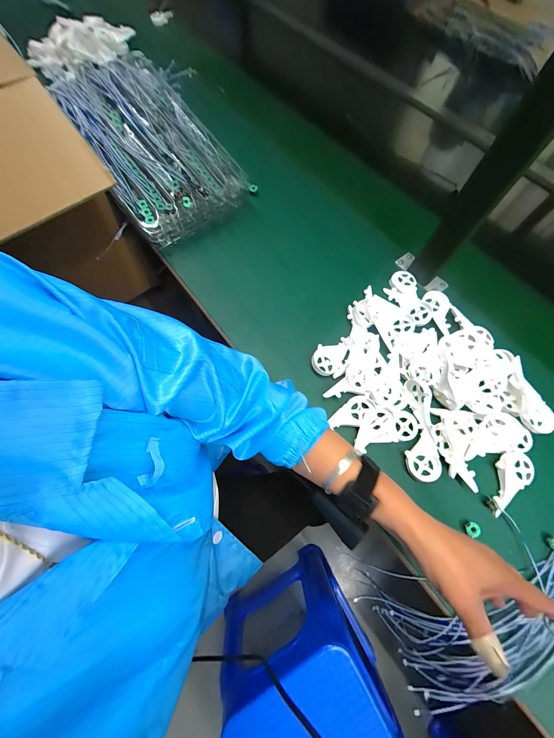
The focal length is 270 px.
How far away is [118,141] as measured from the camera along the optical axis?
0.447 metres

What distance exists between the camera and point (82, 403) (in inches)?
6.62

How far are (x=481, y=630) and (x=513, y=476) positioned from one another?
22.3 cm

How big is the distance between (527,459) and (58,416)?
546mm

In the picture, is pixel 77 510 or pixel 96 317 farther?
pixel 96 317

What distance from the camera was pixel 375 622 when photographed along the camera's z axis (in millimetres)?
1025

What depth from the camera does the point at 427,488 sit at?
1.253ft

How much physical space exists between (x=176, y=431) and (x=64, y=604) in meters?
0.137

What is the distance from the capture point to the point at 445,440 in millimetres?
412

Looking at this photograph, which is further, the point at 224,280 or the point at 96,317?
the point at 224,280

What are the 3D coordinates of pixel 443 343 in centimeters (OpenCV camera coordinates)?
(26.3, -4.0, 43.4)

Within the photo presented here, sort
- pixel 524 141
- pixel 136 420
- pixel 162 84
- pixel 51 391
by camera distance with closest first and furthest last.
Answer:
pixel 51 391 < pixel 136 420 < pixel 524 141 < pixel 162 84

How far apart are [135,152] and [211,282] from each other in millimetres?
235

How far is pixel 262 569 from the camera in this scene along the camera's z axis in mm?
1021

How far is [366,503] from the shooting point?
11.40 inches

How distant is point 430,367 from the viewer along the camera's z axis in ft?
1.433

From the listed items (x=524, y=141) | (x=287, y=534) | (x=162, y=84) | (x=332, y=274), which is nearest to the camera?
(x=524, y=141)

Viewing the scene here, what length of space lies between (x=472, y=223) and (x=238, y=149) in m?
0.630

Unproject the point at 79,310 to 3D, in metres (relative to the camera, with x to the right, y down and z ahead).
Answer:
(-0.134, -0.040, 0.186)

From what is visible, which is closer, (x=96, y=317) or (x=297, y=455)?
(x=96, y=317)

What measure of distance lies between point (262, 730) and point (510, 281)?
0.969 meters

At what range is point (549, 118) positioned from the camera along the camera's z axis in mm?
263

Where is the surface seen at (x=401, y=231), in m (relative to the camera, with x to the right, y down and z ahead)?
(0.407, -0.452, 0.898)
